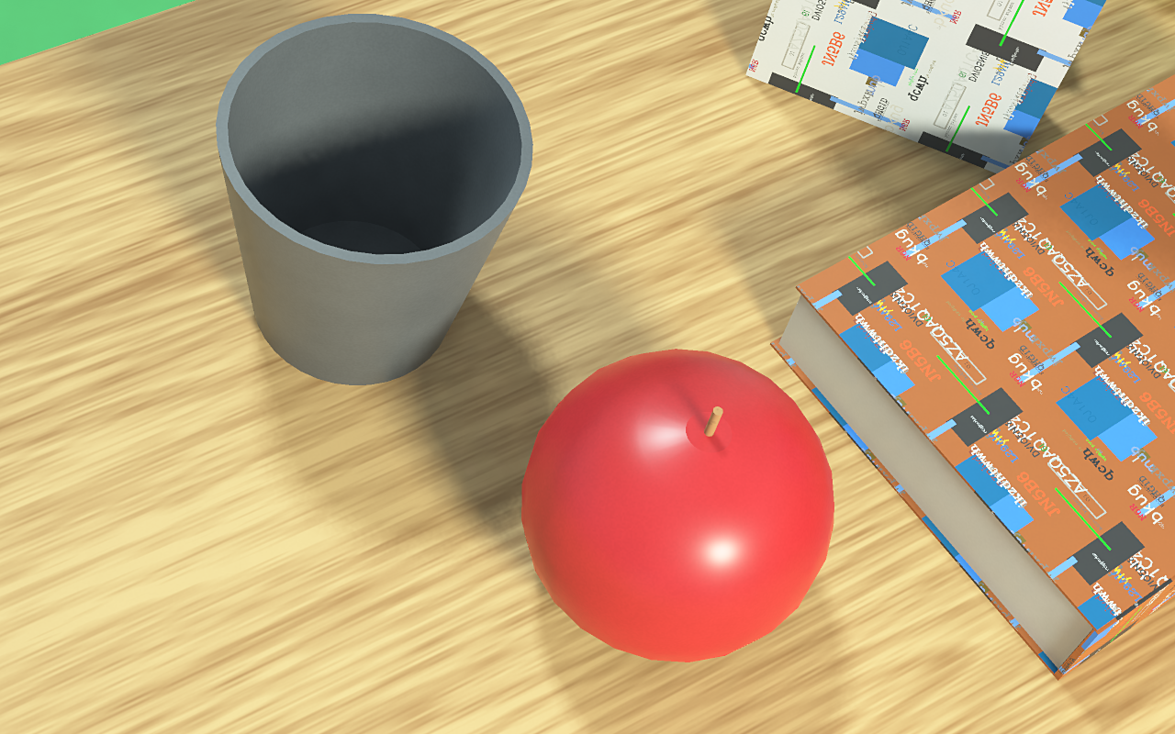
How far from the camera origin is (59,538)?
22.09 inches

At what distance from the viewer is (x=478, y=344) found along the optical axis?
0.62 metres

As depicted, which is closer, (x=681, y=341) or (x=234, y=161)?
(x=234, y=161)

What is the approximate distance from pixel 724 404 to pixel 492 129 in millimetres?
106

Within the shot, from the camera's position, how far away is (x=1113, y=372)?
2.006 feet

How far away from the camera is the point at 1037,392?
0.60m

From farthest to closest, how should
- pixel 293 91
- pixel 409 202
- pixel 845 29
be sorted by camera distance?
pixel 845 29
pixel 409 202
pixel 293 91

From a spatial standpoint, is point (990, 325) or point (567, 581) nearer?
point (567, 581)

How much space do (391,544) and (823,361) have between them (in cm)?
13.8

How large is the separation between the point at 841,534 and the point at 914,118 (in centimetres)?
15.1

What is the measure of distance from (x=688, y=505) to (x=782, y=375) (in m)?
0.12

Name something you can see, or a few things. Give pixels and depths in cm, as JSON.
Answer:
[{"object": "cup", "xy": [367, 180], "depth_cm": 61.5}]

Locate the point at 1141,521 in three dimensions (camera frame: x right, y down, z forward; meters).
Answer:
(0.153, 0.043, 0.585)

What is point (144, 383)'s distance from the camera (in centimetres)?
59.0

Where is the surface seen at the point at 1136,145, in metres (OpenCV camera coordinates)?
(0.171, -0.069, 0.660)

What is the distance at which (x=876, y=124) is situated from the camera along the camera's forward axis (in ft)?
2.25

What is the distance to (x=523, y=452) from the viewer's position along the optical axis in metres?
0.60

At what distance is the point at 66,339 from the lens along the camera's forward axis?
0.59m
